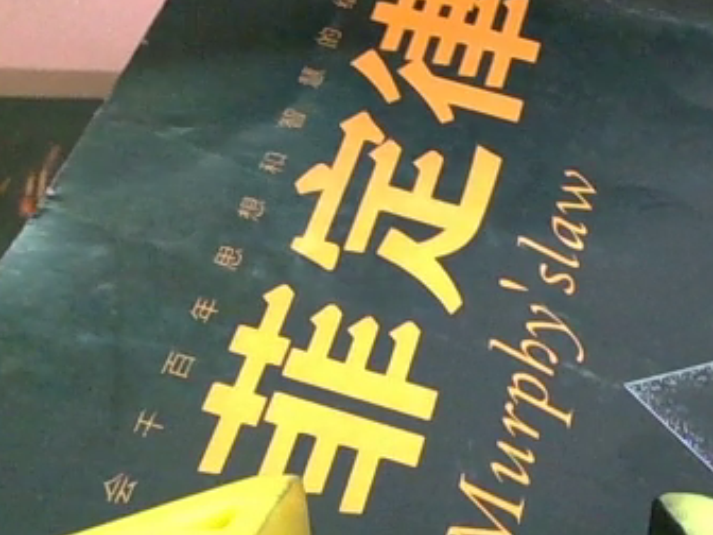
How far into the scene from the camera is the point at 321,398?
0.110 meters

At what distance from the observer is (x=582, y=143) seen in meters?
0.128

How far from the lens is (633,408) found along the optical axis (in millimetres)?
112

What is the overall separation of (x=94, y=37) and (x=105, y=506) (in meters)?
0.119

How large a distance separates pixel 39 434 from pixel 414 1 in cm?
8.7

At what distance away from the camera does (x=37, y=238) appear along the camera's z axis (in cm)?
12.0

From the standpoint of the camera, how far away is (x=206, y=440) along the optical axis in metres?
0.106

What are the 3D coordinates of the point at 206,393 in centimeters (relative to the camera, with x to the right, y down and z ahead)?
(-1.8, 1.6, 10.9)

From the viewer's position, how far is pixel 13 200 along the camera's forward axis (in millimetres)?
142

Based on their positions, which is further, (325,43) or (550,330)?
(325,43)

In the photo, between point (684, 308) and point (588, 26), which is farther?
point (588, 26)

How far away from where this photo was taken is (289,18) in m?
0.138

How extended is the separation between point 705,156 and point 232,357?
0.261 ft

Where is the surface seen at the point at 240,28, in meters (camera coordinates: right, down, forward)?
(-0.019, -0.039, 0.138)

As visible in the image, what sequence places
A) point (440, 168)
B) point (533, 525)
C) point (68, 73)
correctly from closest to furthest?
point (533, 525) → point (440, 168) → point (68, 73)

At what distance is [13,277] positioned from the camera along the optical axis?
117mm

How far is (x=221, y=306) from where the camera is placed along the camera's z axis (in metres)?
0.115

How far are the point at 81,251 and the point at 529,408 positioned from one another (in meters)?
0.064

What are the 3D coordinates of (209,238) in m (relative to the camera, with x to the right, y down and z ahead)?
(-0.020, -0.004, 0.120)

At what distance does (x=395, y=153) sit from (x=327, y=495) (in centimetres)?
5.1

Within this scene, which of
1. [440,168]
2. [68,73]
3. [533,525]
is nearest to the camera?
[533,525]

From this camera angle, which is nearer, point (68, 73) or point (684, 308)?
point (684, 308)

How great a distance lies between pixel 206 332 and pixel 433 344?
0.030 metres
